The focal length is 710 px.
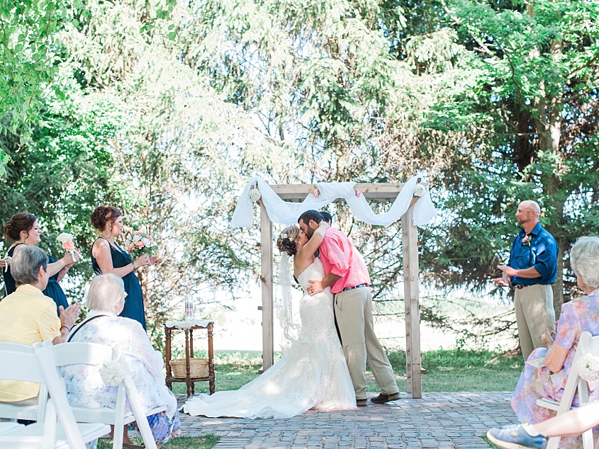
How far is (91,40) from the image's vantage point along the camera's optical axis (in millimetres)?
11336

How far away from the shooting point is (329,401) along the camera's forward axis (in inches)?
239

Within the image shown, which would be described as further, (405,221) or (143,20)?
(143,20)

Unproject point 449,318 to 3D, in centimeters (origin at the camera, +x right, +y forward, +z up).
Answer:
(241, 1150, -152)

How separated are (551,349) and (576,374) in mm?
743

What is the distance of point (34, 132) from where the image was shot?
10693mm

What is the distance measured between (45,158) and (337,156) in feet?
14.8

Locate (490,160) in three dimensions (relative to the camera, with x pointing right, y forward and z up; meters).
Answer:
(3.00, 11.23, 1.01)

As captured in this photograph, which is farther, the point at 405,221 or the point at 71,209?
the point at 71,209

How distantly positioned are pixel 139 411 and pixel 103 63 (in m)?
9.04

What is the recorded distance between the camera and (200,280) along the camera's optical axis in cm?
1158

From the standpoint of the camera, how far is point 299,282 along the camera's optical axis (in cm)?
652

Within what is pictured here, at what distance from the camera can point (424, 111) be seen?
1054cm

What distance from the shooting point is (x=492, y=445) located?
4.41 meters

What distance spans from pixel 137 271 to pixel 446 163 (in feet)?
16.8

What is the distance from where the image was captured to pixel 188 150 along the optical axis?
36.0 feet

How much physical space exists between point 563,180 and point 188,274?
599cm

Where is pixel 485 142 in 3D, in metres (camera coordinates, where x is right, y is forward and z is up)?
(2.91, 11.14, 1.28)

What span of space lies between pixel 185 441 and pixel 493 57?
7.99 metres

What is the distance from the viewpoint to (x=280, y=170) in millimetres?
11077

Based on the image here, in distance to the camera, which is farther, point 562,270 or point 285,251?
point 562,270
